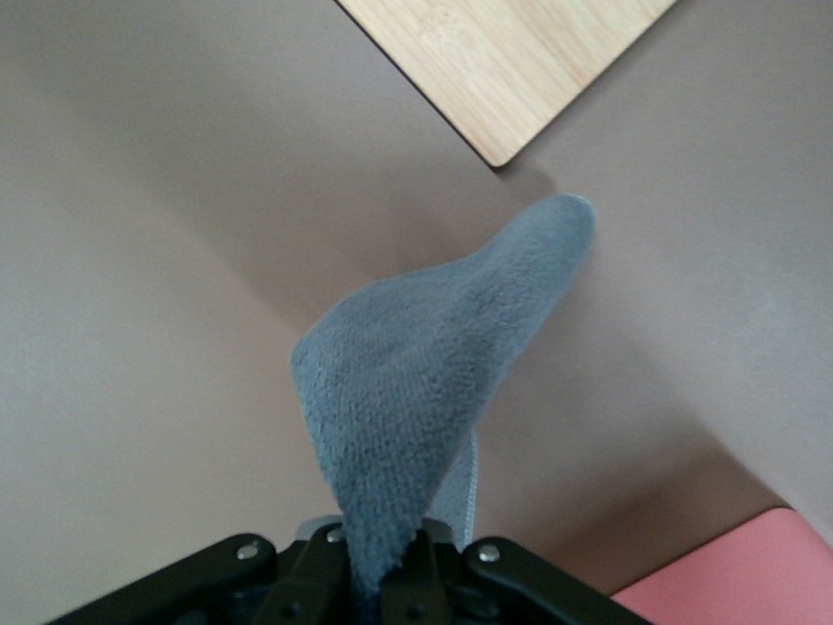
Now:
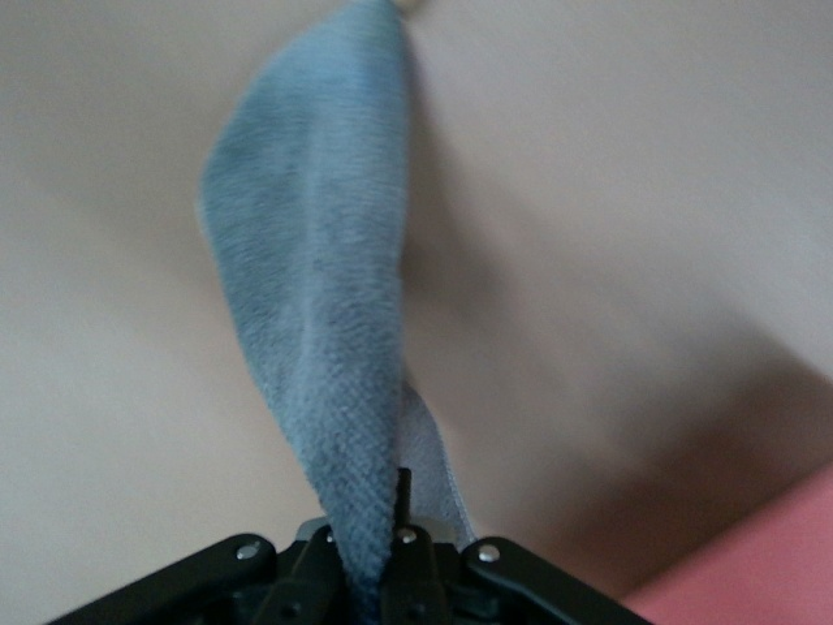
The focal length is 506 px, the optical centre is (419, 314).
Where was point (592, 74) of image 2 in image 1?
[616, 240]
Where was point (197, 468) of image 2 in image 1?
[237, 480]
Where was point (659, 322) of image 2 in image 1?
[633, 411]
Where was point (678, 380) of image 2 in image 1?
[640, 453]
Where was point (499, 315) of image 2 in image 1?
[519, 391]
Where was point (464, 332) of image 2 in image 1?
[490, 400]
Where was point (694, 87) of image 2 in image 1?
[681, 261]
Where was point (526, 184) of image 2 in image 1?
[557, 304]
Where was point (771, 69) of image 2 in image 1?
[730, 260]
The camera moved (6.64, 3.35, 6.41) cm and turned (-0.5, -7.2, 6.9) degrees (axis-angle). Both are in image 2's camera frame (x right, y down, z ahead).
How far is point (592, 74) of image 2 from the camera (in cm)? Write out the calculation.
Same point in image 1: (616, 240)
Lens distortion: small
Without the rotation = (616, 240) rotated by (0.5, 7.2, -6.9) degrees = (682, 202)
Shift in y = 202 - 74 = 128 px
Pixels from centre = 202 - 314 = -112 px
Depth = (focal length × move down - pixels from centre × move ahead) / shift = (506 × 3.35 - (-112) × 6.41) / 128 = (1695.1 - (-717.92)) / 128 = 2413.02 / 128 = 18.9 cm
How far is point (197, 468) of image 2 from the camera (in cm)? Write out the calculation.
Same point in image 1: (237, 480)
Lens distortion: small
Without the rotation = (237, 480) rotated by (0.5, 7.2, -6.9) degrees = (326, 486)
Shift in x = 326 - 197 = 129 px
Pixels from centre = 326 - 419 = -93 px
Depth = (focal length × move right - pixels from centre × move ahead) / shift = (506 × 6.64 - (-93) × 6.41) / 129 = (3359.84 - (-596.13)) / 129 = 3955.97 / 129 = 30.7 cm
